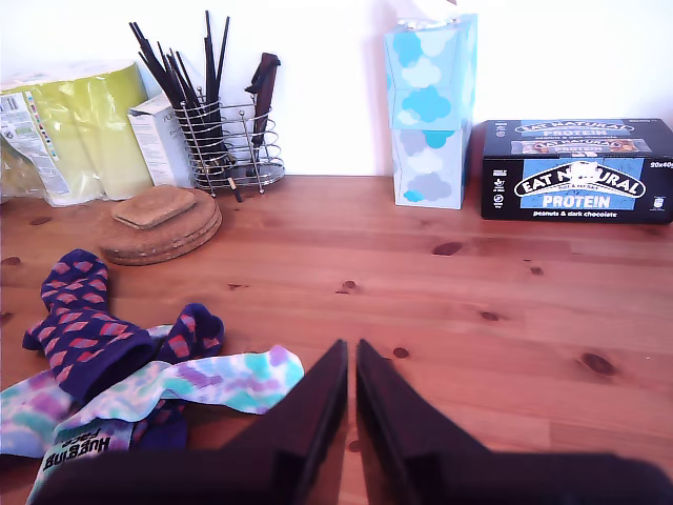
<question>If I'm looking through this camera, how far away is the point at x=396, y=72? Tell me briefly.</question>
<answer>The camera is 60.9 centimeters from the point at x=396, y=72.</answer>
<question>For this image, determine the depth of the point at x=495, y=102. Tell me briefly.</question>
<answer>I'd estimate 71.6 centimeters.</answer>
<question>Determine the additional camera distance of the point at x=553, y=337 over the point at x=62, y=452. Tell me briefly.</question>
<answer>Depth difference is 8.1 centimeters.</answer>
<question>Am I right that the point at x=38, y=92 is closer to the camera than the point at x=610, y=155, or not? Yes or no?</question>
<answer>No.</answer>
